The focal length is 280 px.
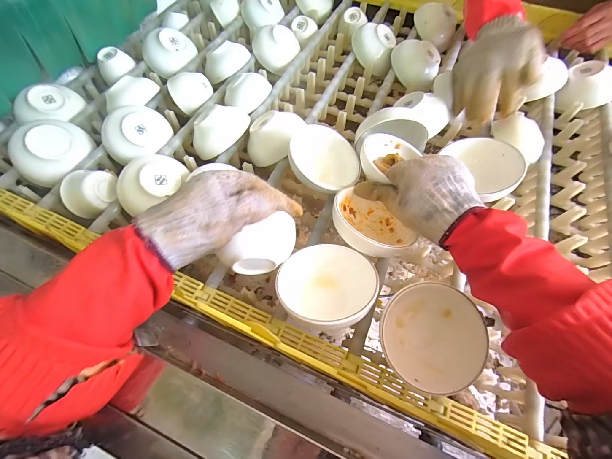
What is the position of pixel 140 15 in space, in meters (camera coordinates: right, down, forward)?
(-0.383, -0.494, 0.657)

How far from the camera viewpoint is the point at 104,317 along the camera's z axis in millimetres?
228

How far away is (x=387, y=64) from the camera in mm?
605

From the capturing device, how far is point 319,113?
1.789 feet

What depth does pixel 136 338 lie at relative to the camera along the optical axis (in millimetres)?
286

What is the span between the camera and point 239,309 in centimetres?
36.3

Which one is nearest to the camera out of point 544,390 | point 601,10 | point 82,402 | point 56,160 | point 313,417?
point 82,402

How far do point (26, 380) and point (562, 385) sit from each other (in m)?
0.40

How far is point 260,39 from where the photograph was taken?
0.61 metres

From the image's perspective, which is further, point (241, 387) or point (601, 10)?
point (601, 10)

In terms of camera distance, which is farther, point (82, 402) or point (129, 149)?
point (129, 149)

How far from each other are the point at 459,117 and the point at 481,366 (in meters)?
0.40

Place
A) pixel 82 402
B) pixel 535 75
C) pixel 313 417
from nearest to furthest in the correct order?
pixel 82 402 → pixel 313 417 → pixel 535 75

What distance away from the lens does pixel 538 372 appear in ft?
0.82

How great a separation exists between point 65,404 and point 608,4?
102.0cm

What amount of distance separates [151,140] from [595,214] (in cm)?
76.3

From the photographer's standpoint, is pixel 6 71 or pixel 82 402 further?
pixel 6 71

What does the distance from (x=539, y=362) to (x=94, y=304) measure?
374 mm

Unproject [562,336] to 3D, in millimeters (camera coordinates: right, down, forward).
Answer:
(200, 83, 222)

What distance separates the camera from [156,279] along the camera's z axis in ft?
0.87

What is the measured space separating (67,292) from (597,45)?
97.3 cm

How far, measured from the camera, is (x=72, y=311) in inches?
8.44

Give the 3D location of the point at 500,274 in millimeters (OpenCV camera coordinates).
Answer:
(182, 43, 267)
